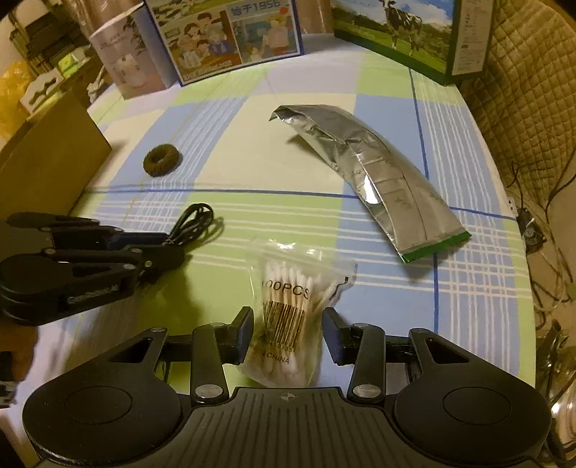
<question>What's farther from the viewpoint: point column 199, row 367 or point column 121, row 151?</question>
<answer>point column 121, row 151</answer>
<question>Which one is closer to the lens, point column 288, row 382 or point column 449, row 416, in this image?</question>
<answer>point column 449, row 416</answer>
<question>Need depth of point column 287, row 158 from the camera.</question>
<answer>252 mm</answer>
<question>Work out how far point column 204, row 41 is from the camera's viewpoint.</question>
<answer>326 mm</answer>
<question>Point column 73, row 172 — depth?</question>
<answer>276 mm</answer>
